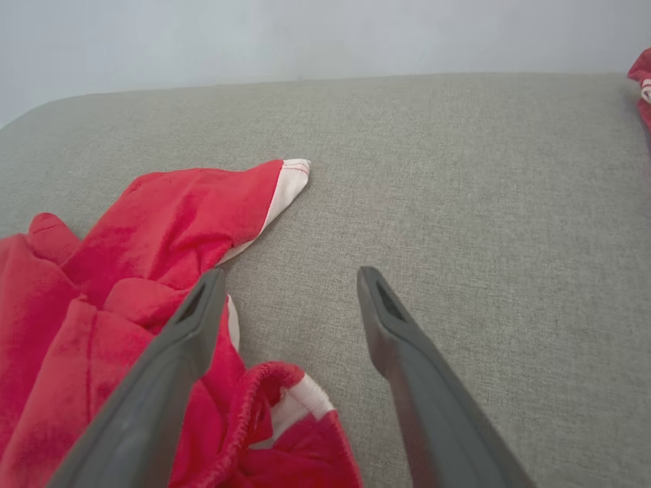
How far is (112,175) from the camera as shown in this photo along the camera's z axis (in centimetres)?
29.2

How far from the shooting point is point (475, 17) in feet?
1.404

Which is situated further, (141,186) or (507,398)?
(141,186)

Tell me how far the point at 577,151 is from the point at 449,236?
0.118 meters

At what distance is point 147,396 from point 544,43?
549 mm

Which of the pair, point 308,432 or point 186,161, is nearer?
point 308,432

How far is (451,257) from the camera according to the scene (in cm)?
18.9

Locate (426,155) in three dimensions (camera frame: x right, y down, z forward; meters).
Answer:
(0.073, -0.064, 0.248)

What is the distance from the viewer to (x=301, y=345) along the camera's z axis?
169 millimetres

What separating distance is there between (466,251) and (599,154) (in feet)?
0.410

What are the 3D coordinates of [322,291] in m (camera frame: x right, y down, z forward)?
(-0.002, 0.027, 0.186)

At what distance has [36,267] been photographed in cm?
16.1

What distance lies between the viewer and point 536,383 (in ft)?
0.474

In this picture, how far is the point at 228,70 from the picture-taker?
1.848ft

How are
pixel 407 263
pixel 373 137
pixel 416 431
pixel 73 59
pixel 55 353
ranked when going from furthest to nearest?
pixel 73 59 > pixel 373 137 > pixel 407 263 > pixel 55 353 > pixel 416 431

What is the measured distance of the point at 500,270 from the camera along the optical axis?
0.180 metres

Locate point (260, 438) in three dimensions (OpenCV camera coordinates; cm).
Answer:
(-2.7, 8.2, 13.0)

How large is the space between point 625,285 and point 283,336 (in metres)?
0.175

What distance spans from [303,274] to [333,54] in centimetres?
43.0

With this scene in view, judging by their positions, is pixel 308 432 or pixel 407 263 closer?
pixel 308 432

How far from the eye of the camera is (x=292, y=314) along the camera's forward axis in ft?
0.590

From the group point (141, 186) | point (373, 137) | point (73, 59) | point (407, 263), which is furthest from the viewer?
point (73, 59)

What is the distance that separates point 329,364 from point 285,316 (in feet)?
0.120
